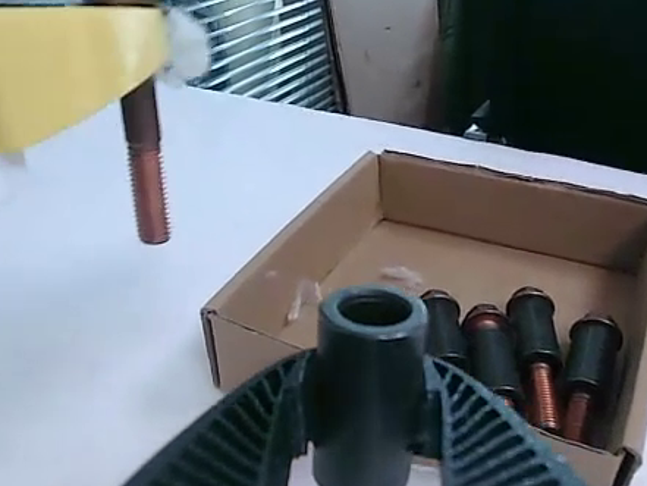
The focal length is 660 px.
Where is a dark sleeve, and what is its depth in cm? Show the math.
Pixel: (368, 389)
Edge pixels: (311, 389), (425, 400)
Size in pixels = sqrt((425 - 311)^2 + (400 - 389)^2) = 115 px
Real size ≈ 2.2 cm
Distance from the camera = focal length * real size / size in pixels = 660 * 2.2 / 115 = 12.6 cm
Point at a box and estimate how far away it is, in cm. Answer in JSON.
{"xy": [258, 314], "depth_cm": 27.3}
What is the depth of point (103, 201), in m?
0.39
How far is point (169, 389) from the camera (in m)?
0.27
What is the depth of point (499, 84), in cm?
67.9
